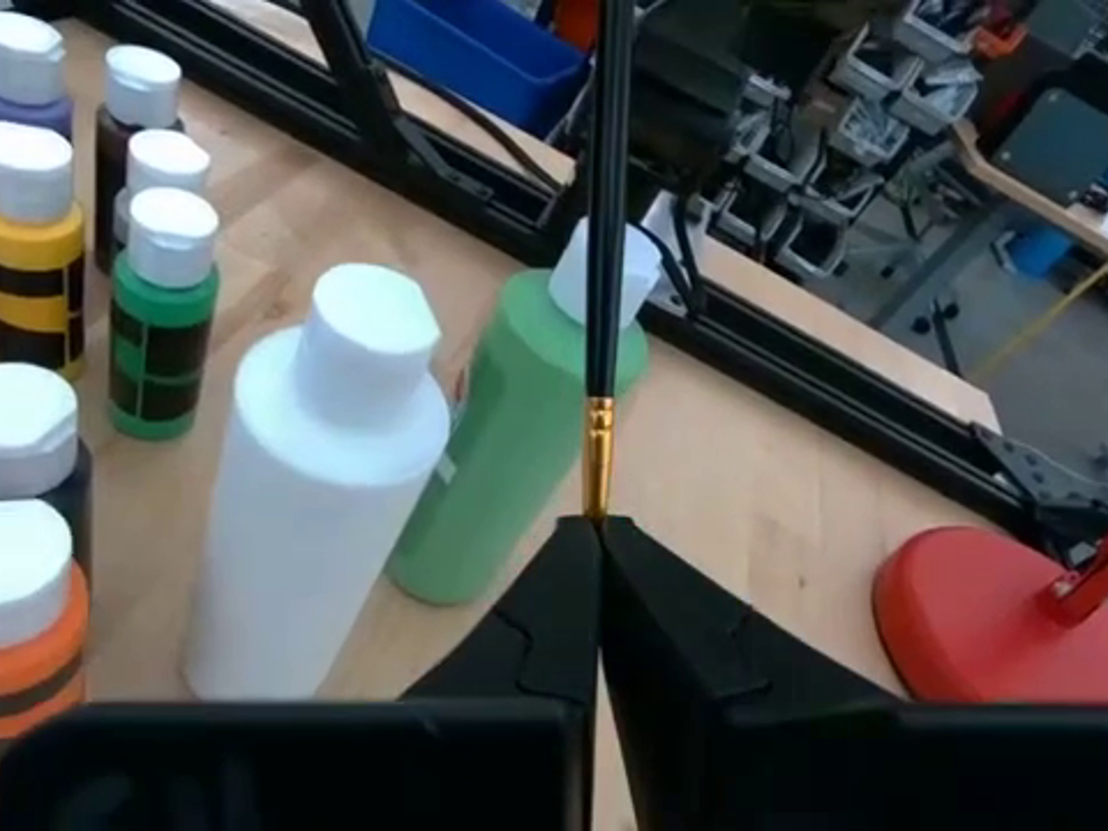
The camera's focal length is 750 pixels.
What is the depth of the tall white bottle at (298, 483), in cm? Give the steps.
Physical size: about 4.4 cm
Edge pixels: (220, 469), (413, 505)
Size in pixels = sqrt((413 - 220)^2 + (505 - 469)^2) = 196 px
Depth = focal length * physical size / size in pixels = 750 * 4.4 / 196 = 16.8 cm
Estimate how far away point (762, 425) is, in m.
0.478
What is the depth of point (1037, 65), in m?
1.677
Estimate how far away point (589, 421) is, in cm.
11.3
